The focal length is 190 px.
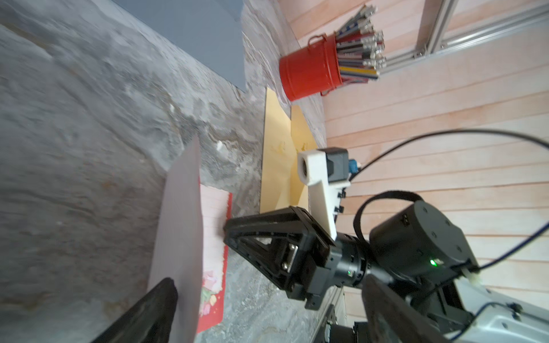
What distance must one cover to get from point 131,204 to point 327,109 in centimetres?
83.1

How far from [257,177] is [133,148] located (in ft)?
0.544

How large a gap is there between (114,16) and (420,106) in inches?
33.32

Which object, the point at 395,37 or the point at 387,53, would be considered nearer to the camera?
the point at 395,37

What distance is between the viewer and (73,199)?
0.109 meters

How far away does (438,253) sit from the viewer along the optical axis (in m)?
0.168

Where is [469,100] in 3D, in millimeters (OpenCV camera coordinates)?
(637, -225, 613)

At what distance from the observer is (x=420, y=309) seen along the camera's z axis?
18.7 cm

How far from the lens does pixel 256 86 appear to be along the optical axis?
0.308m

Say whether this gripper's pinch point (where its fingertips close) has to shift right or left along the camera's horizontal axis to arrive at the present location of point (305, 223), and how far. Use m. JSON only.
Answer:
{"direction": "right", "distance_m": 0.037}

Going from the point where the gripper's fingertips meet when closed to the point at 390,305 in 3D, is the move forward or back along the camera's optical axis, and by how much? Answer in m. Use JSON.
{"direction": "back", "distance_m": 0.022}

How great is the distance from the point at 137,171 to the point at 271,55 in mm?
332

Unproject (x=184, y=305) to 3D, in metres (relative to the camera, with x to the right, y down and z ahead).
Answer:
(-0.039, 0.057, 0.089)

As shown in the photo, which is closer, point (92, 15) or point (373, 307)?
point (373, 307)

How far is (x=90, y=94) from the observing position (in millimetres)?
121

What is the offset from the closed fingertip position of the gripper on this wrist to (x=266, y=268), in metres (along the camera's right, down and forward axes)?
(-0.003, 0.037, 0.098)

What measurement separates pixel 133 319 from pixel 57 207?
0.081m

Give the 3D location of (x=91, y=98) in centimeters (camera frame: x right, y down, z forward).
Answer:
(-11.3, -4.5, 12.1)

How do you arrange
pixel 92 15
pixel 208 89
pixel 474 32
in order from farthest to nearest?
1. pixel 474 32
2. pixel 208 89
3. pixel 92 15

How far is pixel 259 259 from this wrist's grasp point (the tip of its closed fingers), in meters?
0.106

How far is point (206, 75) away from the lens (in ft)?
0.698

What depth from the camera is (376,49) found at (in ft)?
1.043

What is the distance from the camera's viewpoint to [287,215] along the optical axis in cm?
21.7

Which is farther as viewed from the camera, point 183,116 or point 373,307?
point 183,116

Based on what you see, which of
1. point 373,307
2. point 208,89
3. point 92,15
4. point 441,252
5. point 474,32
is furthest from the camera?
point 474,32

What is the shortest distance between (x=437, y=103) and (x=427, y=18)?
247mm

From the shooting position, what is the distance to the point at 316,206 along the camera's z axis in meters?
0.206
